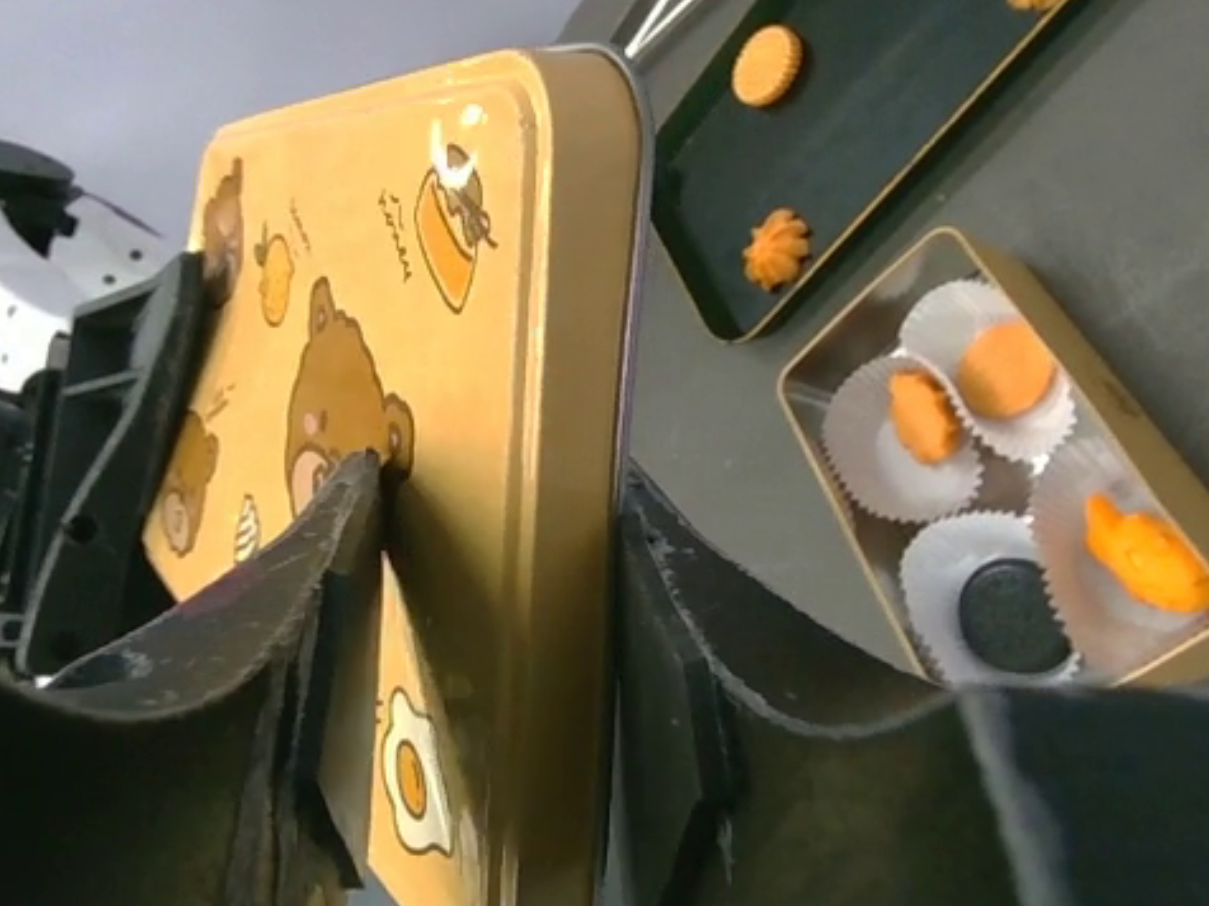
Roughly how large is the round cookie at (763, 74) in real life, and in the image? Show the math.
True size: about 4.9 cm
Opposite edges: (748, 105), (786, 28)
Size in pixels = sqrt((786 - 748)^2 + (105 - 28)^2) = 86 px
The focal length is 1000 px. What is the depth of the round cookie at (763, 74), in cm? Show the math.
Distance = focal length * true size / size in pixels = 1000 * 4.9 / 86 = 57.0 cm
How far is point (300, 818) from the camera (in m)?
0.067
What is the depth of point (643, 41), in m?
0.728
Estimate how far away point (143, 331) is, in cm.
25.3
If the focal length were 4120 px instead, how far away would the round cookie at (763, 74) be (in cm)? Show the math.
Distance = focal length * true size / size in pixels = 4120 * 4.9 / 86 = 234.7 cm
